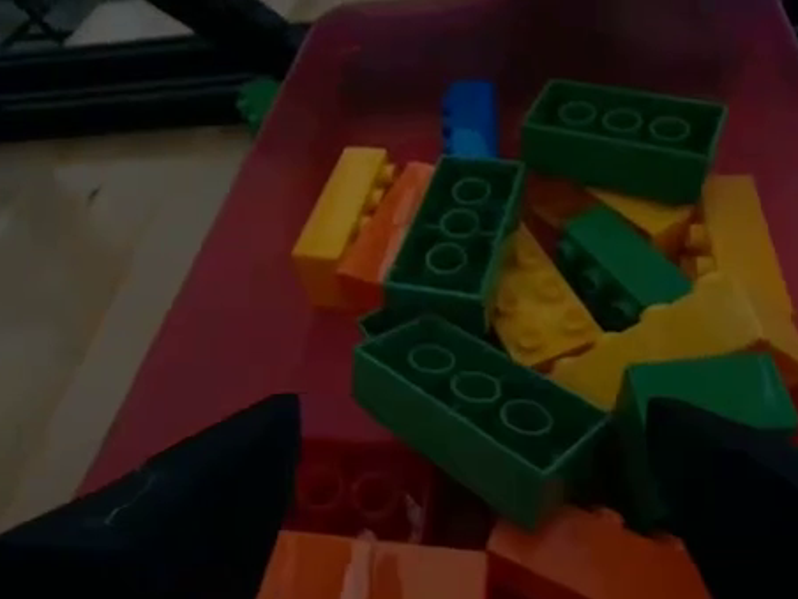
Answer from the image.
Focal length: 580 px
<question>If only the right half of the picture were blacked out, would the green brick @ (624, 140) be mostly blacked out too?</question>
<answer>yes</answer>
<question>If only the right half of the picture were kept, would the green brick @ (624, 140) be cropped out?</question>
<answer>no</answer>
